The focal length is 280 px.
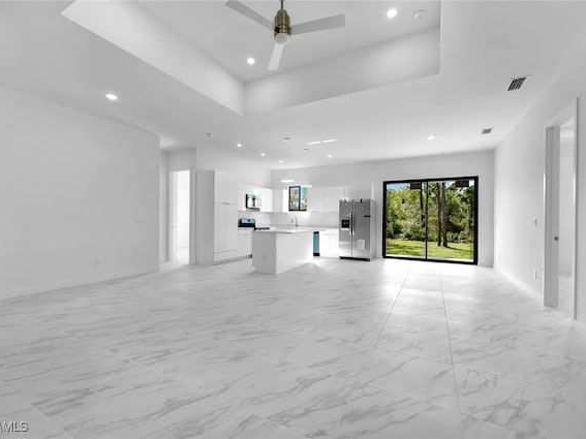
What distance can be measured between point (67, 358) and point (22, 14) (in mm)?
2956

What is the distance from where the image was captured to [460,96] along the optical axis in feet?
12.9

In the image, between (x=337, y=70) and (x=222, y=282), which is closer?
(x=337, y=70)

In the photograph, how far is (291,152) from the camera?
283 inches

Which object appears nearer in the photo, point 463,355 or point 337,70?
point 463,355

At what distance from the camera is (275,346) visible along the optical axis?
2.43 metres

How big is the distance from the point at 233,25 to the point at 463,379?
160 inches

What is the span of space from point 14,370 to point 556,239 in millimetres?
5633

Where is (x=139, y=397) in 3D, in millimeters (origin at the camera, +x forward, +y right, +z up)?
(1707, -941, -1084)

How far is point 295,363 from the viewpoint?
2.15 meters

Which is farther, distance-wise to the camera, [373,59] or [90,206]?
[90,206]

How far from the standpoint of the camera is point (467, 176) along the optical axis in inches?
281

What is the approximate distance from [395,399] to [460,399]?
397mm

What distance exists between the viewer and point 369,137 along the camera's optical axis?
5.87 m

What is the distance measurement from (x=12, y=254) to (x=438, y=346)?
5.32m

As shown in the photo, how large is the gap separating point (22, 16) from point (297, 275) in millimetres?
4971

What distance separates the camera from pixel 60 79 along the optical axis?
3484 millimetres

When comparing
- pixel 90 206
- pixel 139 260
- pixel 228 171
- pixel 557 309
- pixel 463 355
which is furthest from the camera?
pixel 228 171

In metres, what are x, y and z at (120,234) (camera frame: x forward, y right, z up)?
(5.21, -3.22, -0.29)

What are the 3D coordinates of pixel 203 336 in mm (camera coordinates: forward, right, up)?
(2633, -845, -1093)

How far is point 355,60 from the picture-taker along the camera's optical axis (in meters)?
3.76

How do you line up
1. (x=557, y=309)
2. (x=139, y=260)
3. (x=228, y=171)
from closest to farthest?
(x=557, y=309) → (x=139, y=260) → (x=228, y=171)

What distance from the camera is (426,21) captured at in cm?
322
